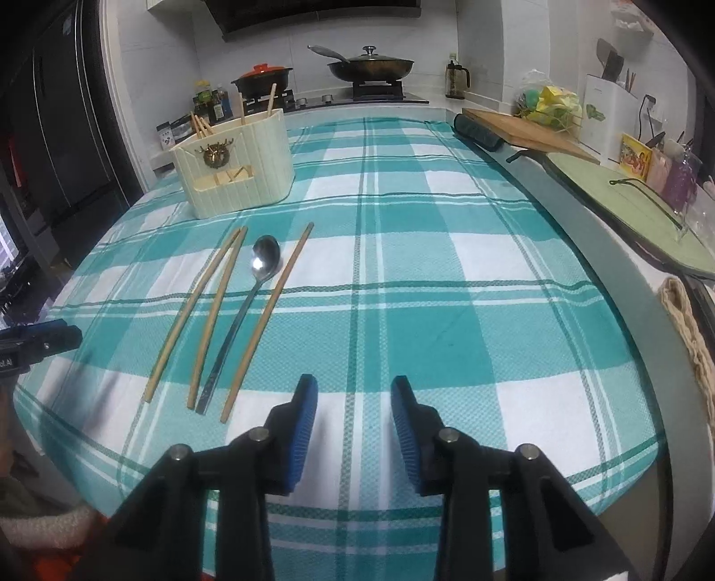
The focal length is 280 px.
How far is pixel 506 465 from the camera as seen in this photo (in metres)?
0.064

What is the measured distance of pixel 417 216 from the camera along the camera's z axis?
0.979ft

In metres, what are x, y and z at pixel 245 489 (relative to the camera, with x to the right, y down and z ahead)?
(-0.025, 0.041, 0.050)

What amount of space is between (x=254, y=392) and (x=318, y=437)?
56mm

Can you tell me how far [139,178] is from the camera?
26.65 inches

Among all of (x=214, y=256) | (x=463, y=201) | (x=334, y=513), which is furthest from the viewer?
(x=463, y=201)

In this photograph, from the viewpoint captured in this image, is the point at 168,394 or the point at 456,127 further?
the point at 456,127

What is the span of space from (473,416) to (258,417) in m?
0.136

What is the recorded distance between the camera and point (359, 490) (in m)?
0.127

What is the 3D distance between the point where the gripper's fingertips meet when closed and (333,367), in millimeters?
56

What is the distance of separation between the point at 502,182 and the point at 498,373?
0.351 metres

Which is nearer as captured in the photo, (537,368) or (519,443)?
(519,443)

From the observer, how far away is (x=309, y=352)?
0.634 feet

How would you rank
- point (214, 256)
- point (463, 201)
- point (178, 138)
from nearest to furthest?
point (214, 256)
point (463, 201)
point (178, 138)

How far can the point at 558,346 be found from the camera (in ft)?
0.556

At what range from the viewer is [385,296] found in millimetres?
223

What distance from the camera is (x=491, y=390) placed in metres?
0.158

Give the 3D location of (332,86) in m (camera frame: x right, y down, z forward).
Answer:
(-0.096, -1.049, 0.981)

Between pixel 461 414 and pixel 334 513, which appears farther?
pixel 461 414

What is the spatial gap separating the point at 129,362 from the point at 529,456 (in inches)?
11.77

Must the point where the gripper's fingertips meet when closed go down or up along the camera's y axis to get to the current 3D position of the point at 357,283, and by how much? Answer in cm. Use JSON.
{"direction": "up", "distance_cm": 5.9}

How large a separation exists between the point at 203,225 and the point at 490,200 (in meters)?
0.407

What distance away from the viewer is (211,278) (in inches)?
10.24

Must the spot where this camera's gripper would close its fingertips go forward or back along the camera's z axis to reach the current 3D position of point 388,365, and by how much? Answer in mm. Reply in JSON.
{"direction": "forward", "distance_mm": 51}

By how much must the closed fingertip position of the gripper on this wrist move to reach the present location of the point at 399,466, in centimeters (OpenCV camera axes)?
(2.5, 5.2, 0.6)

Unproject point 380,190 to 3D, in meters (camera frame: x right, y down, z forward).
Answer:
(0.038, -0.164, 0.352)

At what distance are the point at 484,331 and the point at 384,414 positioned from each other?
9.7 cm
